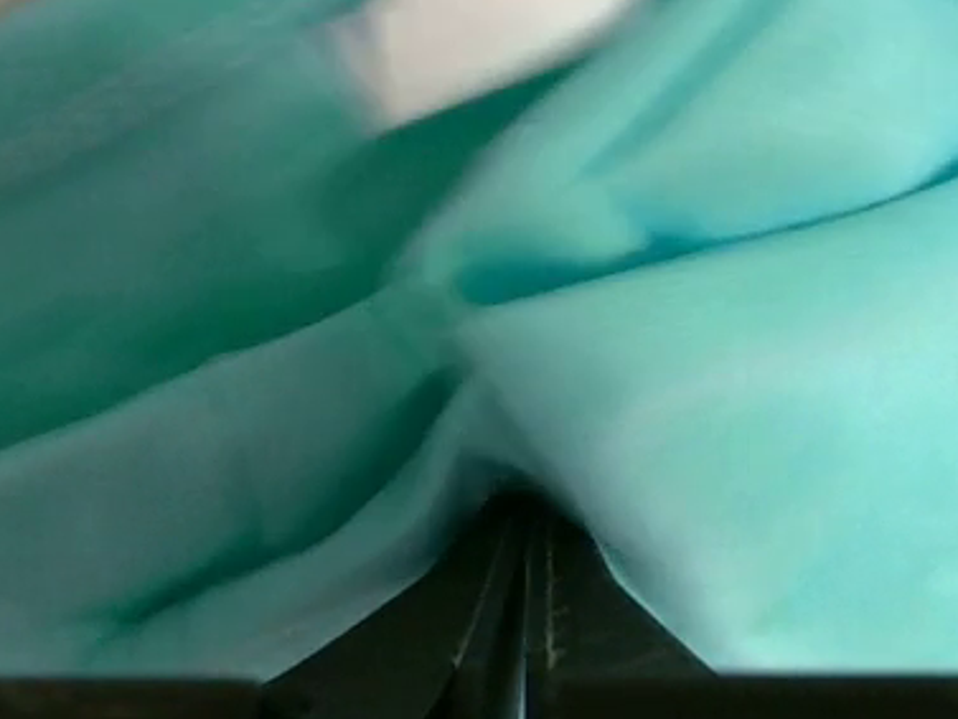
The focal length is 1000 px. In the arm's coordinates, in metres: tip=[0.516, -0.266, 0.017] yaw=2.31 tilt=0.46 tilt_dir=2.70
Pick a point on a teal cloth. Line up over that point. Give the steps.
Teal cloth: at (839, 369)
Where the gripper would land: (524, 506)
Error right in the image: about 0.056 m
Error up in the image: about 0.009 m
Image right, in the arm's axes = (cos(yaw), sin(yaw)) = (cos(2.31), sin(2.31)) = (-0.674, 0.739)
Image up, in the arm's axes = (-sin(yaw), cos(yaw)) = (-0.739, -0.674)
Move = error right * image right + error up * image up = 0.056 * (-0.674, 0.739) + 0.009 * (-0.739, -0.674) = (-0.044, 0.035) m
Goal = tip + move = (0.516, -0.266) + (-0.044, 0.035) = (0.472, -0.231) m
Distance to move = sqrt((-0.044)^2 + 0.035^2) = 0.056 m
Lined up already (within 0.02 m)? 0.056 >= 0.02, so no
